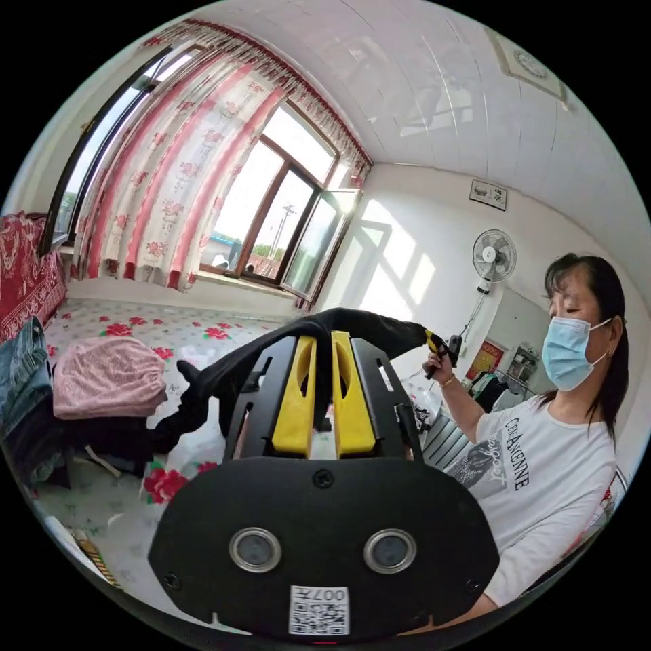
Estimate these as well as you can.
Input: Need to know if the spot at pixel <367, 430> is further from the camera than the spot at pixel <209, 190>. Return a boolean.
Output: False
Input: Need to know if the spot at pixel <363, 251> is further from the camera than the spot at pixel <430, 276>. Return a boolean.
Output: True
Input: Need to know if the spot at pixel <283, 265> is further from the camera than the spot at pixel <464, 312>. Return a boolean.
Output: True
Input: What's the distance between the spot at pixel <363, 251> and the spot at pixel <464, 312> (m)? No need to be exact. Leave out the unit.
Output: 1.3
Input: what depth is the spot at pixel <466, 350> at
(Unit: m) No need to be exact. Leave out the unit.
Output: 1.5
Input: distance from the spot at pixel <466, 350> to the spot at pixel <283, 265> (m)? No need to be exact. Leave out the unit.
Output: 2.3
